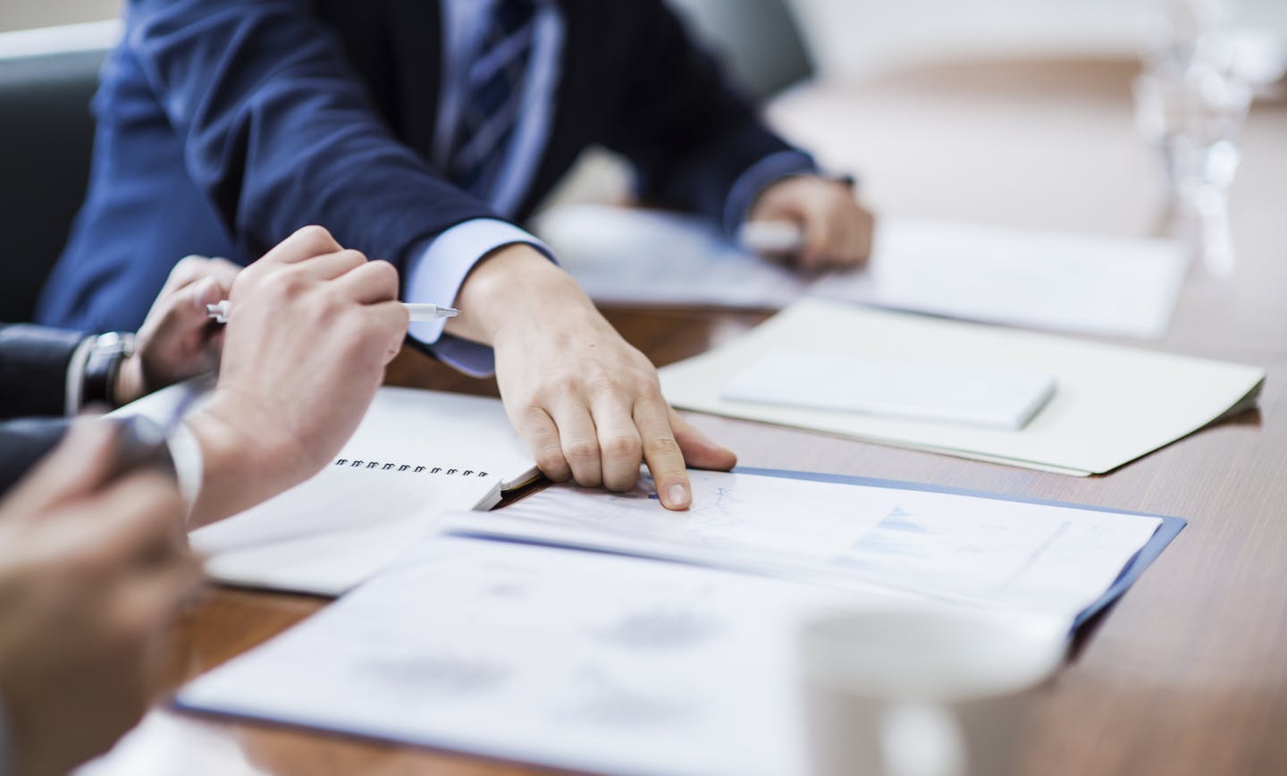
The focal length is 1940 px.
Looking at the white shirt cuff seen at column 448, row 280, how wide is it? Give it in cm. About 7.5 cm across.
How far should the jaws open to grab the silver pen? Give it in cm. roughly 0.9 cm
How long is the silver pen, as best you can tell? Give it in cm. It's 11.9 cm long.
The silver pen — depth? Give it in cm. The depth is 91.2 cm.
